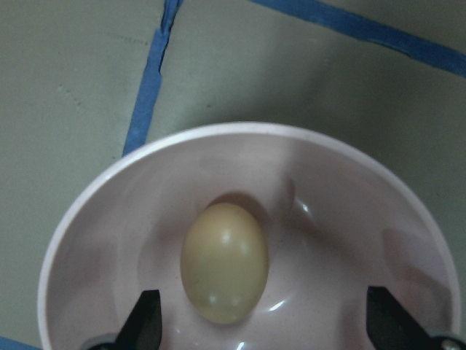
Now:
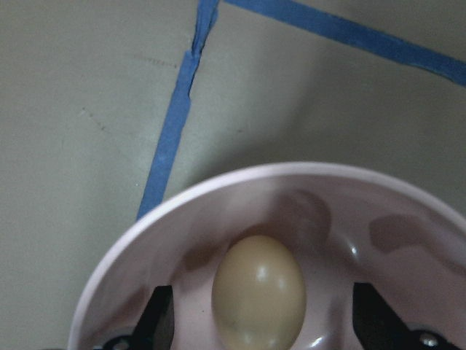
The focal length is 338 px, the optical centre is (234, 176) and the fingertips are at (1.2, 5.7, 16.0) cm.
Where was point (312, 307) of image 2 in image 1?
[273, 273]
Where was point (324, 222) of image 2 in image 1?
[288, 192]
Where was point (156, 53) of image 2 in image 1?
[128, 31]
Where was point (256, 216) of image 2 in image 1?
[225, 185]
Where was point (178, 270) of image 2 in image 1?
[150, 238]
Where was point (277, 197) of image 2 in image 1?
[243, 164]
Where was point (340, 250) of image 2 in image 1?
[302, 219]
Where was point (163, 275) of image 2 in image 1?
[135, 241]
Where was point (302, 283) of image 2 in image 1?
[265, 248]
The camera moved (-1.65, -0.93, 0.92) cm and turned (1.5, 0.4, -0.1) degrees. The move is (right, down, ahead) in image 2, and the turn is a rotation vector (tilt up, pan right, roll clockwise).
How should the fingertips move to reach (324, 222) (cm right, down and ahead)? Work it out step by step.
Match in image 1: (288, 192)
Lens distortion: small
With the camera's turn undone = (288, 192) rotated by (-1.5, -0.4, 0.1) degrees = (286, 201)
Shift in x = 286 - 324 = -38 px
Pixels from centre = 286 - 234 = 52 px
Depth = (focal length × move right - pixels from centre × move ahead) / shift = (338 × (-1.65) - 52 × 0.92) / (-38) = (-557.7 - 47.84) / (-38) = -605.54 / (-38) = 15.9 cm
Right of the camera = (x - centre x) × depth / focal length = (324 - 234) × 15.9 / 338 = 4.2 cm
Down from the camera = (y - centre y) × depth / focal length = (222 - 176) × 15.9 / 338 = 2.2 cm
From the fingertips = (right, down, depth) - fingertips = (4.2, 2.2, 15.9) - (1.2, 5.7, 16.0) = (3.0, -3.5, -0.1) cm
Is that point where the fingertips would close? no
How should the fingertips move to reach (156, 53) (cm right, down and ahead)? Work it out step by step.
Match in image 1: (128, 31)
Lens distortion: small
With the camera's turn undone = (128, 31) rotated by (-1.5, -0.4, 0.1) degrees = (127, 41)
Shift in x = 127 - 156 = -29 px
Pixels from centre = 127 - 234 = -107 px
Depth = (focal length × move right - pixels from centre × move ahead) / shift = (338 × (-1.65) - (-107) × 0.92) / (-29) = (-557.7 - (-98.44)) / (-29) = -459.26 / (-29) = 15.8 cm
Right of the camera = (x - centre x) × depth / focal length = (156 - 234) × 15.8 / 338 = -3.6 cm
Down from the camera = (y - centre y) × depth / focal length = (53 - 176) × 15.8 / 338 = -5.7 cm
From the fingertips = (right, down, depth) - fingertips = (-3.6, -5.7, 15.8) - (1.2, 5.7, 16.0) = (-4.8, -11.4, -0.2) cm
Is that point where the fingertips would close? no
